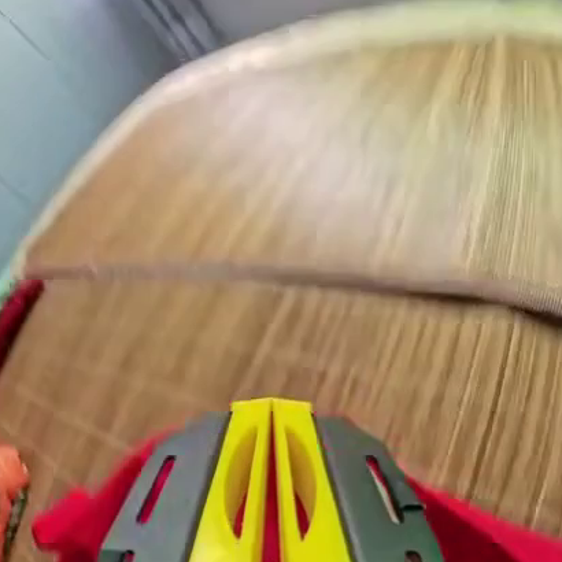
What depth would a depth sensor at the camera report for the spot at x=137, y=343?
About 40.6 centimeters.
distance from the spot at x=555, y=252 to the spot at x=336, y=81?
About 48.9 centimeters.
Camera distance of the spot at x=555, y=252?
About 25.9 centimeters.
